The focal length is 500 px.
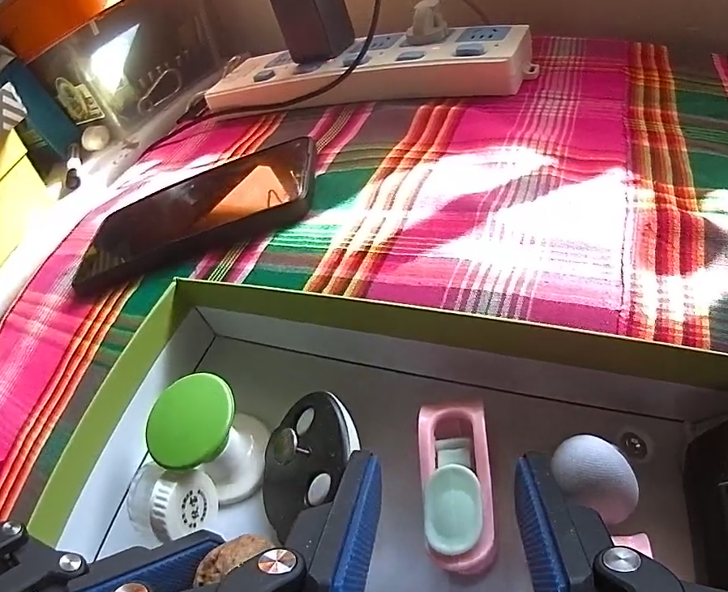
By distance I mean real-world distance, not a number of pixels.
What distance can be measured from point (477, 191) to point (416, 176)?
3.5 cm

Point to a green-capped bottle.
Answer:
(190, 422)

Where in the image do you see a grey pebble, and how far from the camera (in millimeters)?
[595,477], 101 millimeters

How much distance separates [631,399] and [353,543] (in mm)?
89

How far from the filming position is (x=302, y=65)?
0.352 m

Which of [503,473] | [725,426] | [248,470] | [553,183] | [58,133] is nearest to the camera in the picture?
[725,426]

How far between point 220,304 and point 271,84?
23.3 centimetres

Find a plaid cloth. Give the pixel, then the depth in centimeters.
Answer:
(528, 201), 20.8 centimeters

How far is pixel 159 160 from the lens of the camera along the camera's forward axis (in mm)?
383

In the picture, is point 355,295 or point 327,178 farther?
point 327,178

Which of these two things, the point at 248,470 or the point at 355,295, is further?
the point at 355,295

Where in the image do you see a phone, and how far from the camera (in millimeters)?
(196, 209), 270 millimeters

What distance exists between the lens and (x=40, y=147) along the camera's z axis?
0.487 metres

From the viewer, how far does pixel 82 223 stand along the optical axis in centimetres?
35.3

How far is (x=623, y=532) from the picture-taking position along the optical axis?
4.27 inches

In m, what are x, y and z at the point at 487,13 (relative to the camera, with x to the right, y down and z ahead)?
(0.100, -0.256, 0.387)

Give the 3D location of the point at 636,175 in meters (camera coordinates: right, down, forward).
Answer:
(0.125, -0.059, 0.204)

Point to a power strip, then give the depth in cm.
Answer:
(374, 67), 31.0 cm

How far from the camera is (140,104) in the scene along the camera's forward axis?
18.56 inches

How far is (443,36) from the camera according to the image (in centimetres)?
31.2

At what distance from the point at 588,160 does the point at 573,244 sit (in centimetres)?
6.3

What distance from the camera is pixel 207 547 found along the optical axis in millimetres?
124
